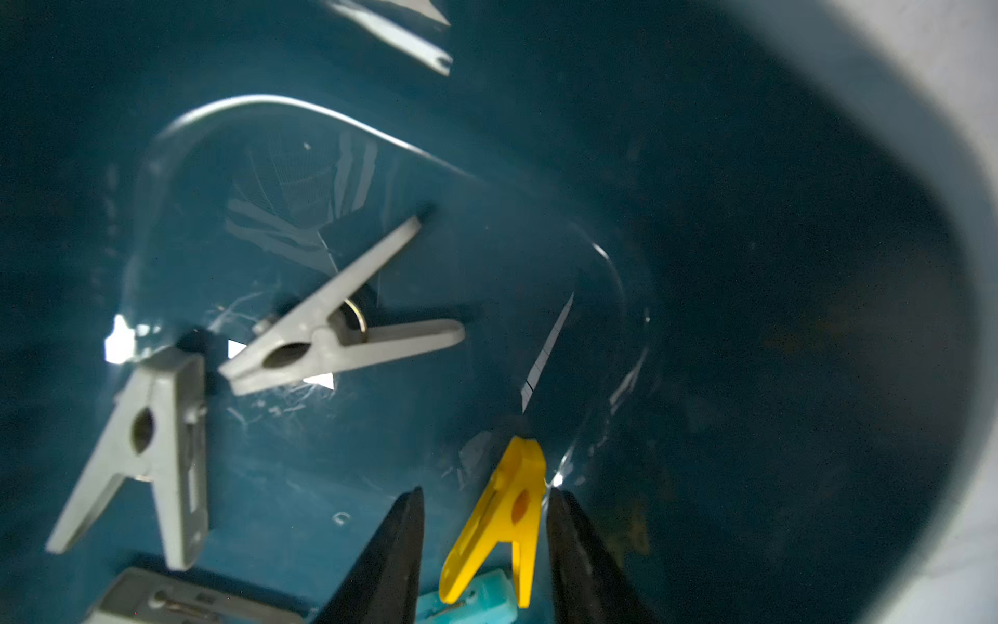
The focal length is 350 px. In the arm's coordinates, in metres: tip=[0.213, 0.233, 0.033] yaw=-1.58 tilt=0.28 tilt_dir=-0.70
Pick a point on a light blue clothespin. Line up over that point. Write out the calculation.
Light blue clothespin: pixel (474, 599)
Spot straight below the gripper: (480, 465)
Offset right in the picture ≈ -0.003 m
Offset up in the picture ≈ -0.047 m
Picture right, in the arm's axes = (cos(yaw), sin(yaw)) = (cos(-1.58), sin(-1.58)) = (-0.009, -1.000)
Picture up, in the arm's axes = (-sin(yaw), cos(yaw)) = (1.000, -0.009)
Move = offset right · picture right + offset up · picture up = -0.003 · (-0.009, -1.000) + (-0.047) · (1.000, -0.009) = (-0.047, 0.003) m
New position = tip + move = (0.213, 0.233) + (-0.047, 0.003) = (0.166, 0.236) m
Length of the move = √((-0.047)² + 0.003²) = 0.047 m
Lined up already (within 0.02 m)? 0.047 ≥ 0.02, so no
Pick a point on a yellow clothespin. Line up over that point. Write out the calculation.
Yellow clothespin: pixel (504, 514)
Spot straight below the gripper: (480, 465)
Offset right in the picture ≈ 0.007 m
Offset up in the picture ≈ -0.011 m
Picture right, in the arm's axes = (cos(yaw), sin(yaw)) = (cos(-1.58), sin(-1.58)) = (-0.009, -1.000)
Picture up, in the arm's axes = (-sin(yaw), cos(yaw)) = (1.000, -0.009)
Move = offset right · picture right + offset up · picture up = 0.007 · (-0.009, -1.000) + (-0.011) · (1.000, -0.009) = (-0.011, -0.007) m
New position = tip + move = (0.213, 0.233) + (-0.011, -0.007) = (0.202, 0.226) m
Length of the move = √((-0.011)² + (-0.007)²) = 0.013 m
Lined up already (within 0.02 m)? 0.013 < 0.02, so yes
